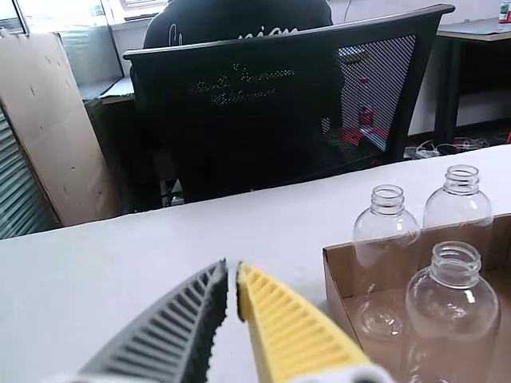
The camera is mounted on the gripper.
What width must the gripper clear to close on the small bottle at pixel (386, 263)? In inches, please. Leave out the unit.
1.7
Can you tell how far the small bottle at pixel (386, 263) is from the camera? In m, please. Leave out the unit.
0.246
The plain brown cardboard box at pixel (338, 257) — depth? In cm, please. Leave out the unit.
29.0
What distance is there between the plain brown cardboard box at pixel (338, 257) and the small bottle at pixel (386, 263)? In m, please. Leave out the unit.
0.050
